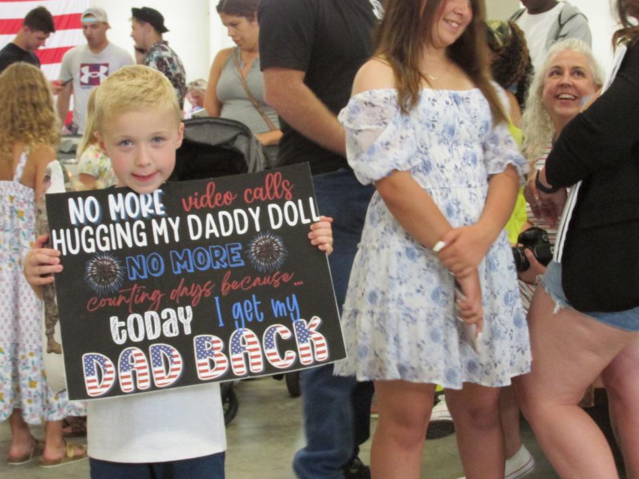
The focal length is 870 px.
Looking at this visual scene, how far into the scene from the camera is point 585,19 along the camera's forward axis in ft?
15.4

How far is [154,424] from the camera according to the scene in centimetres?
192

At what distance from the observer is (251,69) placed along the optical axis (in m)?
4.47

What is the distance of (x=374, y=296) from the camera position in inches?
87.8

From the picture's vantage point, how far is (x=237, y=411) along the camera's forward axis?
4274mm

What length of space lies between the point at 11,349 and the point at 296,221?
2.24 m

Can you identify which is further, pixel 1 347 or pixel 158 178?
pixel 1 347

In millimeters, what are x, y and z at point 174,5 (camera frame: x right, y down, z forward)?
(-1677, -2708, 10074)

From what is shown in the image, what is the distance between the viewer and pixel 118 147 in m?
1.94

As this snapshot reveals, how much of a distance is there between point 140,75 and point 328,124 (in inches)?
28.6

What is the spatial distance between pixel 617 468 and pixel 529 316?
1.42 meters

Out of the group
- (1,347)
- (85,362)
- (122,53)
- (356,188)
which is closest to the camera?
(85,362)

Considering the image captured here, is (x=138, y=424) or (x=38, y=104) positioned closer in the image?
(x=138, y=424)

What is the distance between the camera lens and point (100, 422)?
1943 mm

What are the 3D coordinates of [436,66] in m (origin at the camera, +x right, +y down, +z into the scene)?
(0.31, -0.46, 2.31)

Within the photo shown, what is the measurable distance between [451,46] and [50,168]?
111cm

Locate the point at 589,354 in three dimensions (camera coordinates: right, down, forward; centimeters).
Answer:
(70, 30, 227)

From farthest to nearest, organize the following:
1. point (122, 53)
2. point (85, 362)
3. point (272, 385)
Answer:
1. point (122, 53)
2. point (272, 385)
3. point (85, 362)

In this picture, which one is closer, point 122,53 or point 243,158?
point 243,158

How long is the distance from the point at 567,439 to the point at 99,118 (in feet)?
4.75

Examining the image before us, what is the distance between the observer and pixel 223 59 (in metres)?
4.67

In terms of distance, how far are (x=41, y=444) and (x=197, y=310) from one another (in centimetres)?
230

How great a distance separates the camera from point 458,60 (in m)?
2.39
